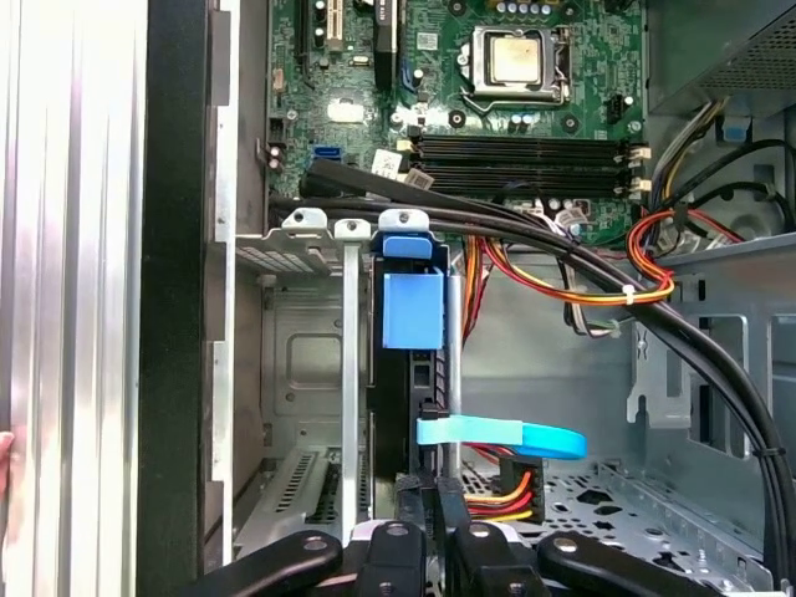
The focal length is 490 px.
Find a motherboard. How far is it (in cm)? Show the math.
Position in the image: (506, 102)
Opposite edges: (269, 122), (643, 122)
Span in pixels = 643 − 269 = 374 px
True span ≈ 24.2 cm
Depth = focal length × true span ÷ span in pixels = 490 × 24.2 ÷ 374 = 31.7 cm
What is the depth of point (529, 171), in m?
0.311
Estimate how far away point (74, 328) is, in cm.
31.6
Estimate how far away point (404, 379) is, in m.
0.173
